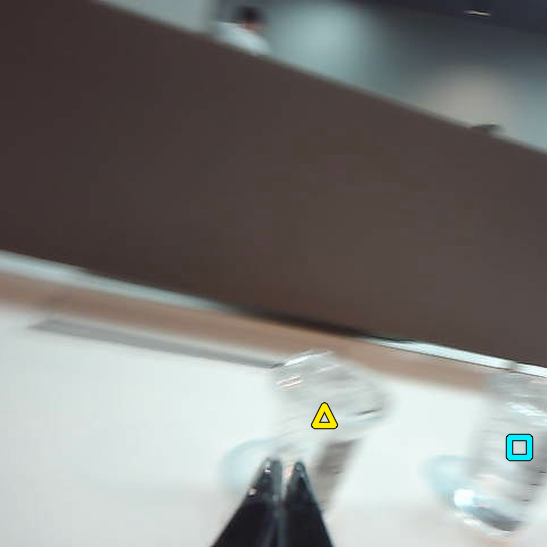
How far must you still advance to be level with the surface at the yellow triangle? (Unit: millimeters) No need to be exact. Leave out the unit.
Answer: 223
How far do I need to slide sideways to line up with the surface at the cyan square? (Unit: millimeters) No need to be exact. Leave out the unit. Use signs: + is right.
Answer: 162
